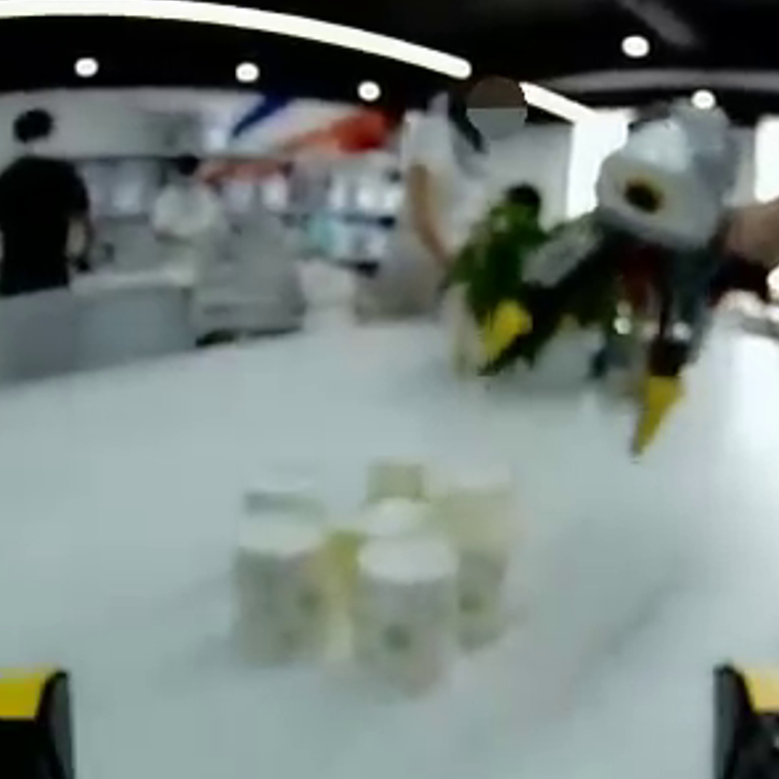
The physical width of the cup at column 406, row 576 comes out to 5.7 centimetres.
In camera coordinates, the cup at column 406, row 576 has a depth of 29.3 centimetres.
